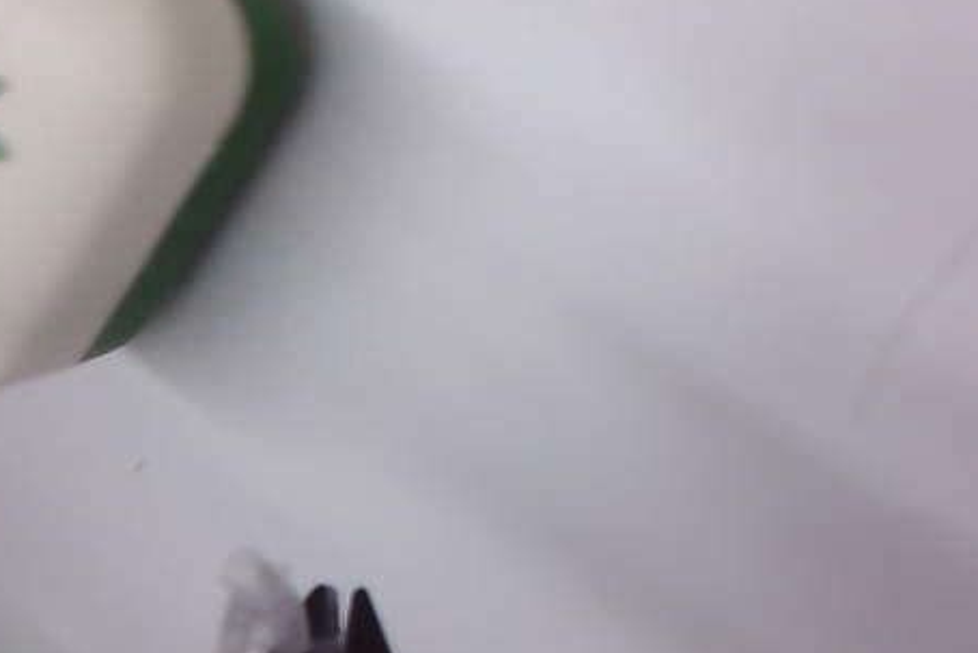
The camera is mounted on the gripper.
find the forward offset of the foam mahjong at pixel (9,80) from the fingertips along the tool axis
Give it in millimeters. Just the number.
96

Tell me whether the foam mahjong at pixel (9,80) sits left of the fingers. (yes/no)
yes

